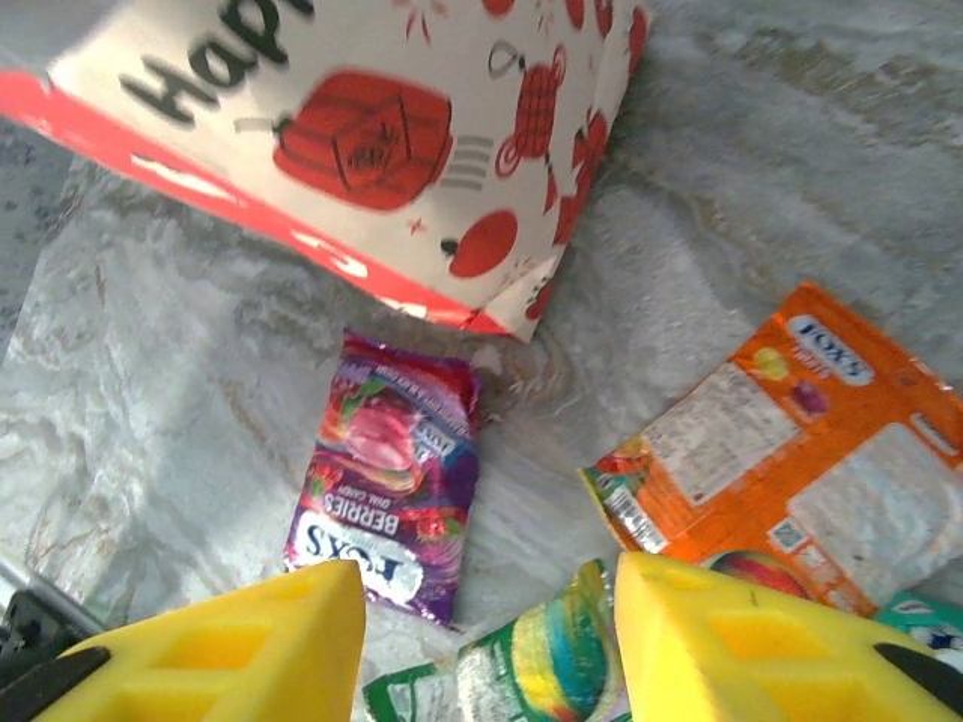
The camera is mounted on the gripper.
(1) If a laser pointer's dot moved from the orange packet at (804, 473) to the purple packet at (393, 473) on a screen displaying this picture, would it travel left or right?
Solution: left
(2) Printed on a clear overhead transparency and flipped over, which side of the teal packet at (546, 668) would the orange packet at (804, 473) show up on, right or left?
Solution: left
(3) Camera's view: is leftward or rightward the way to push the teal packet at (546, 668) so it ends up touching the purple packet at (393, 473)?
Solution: leftward
